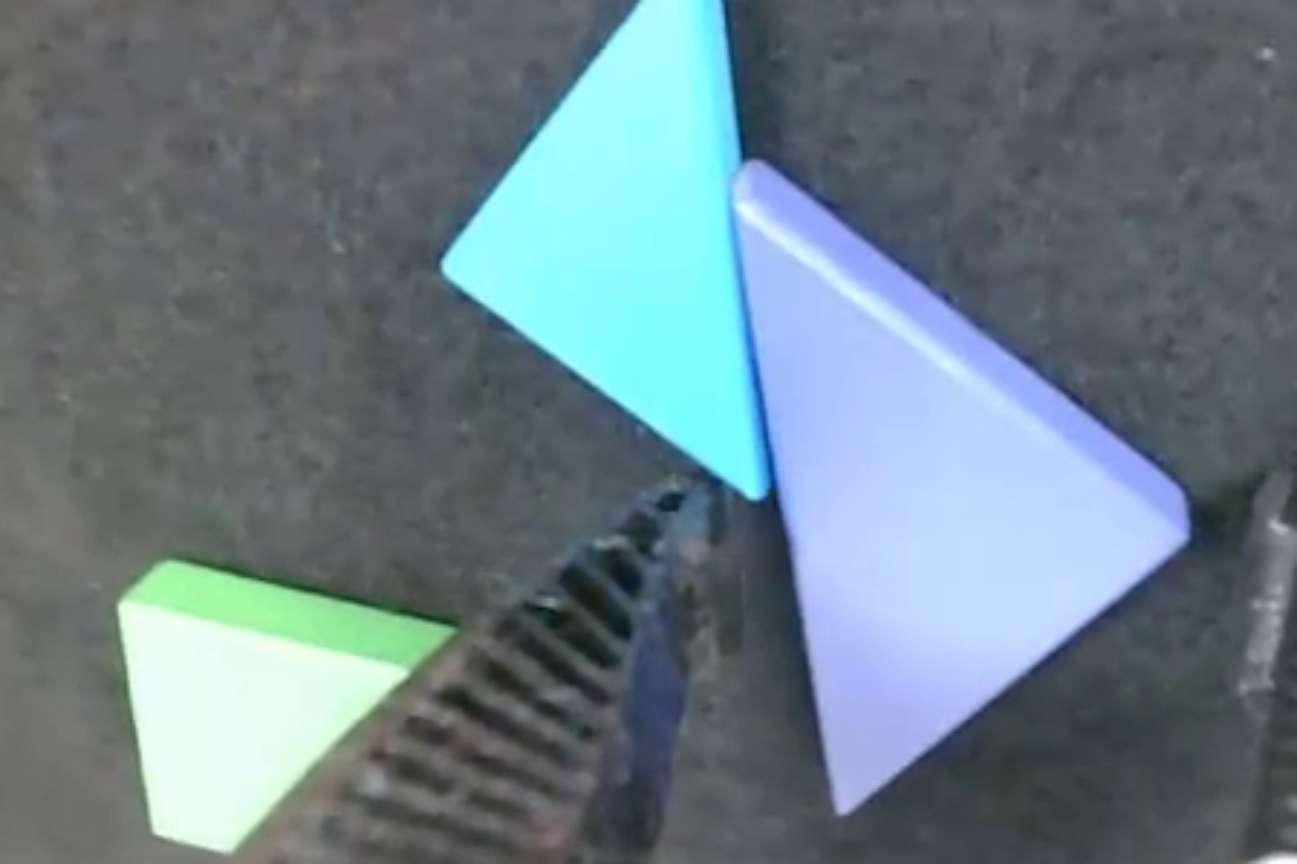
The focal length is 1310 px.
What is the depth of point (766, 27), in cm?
10.4
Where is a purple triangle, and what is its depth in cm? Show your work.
Location: (969, 515)
Edge pixels: (780, 490), (1107, 431)
Size in pixels = √((1107 - 780)² + (490 - 431)²) = 332 px
Real size ≈ 2.9 cm
Distance from the camera = focal length × real size / size in pixels = 1310 × 2.9 / 332 = 11.4 cm
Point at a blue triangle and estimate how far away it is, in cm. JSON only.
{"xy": [596, 247], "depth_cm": 11.1}
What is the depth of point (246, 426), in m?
0.129
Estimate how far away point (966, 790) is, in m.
0.140
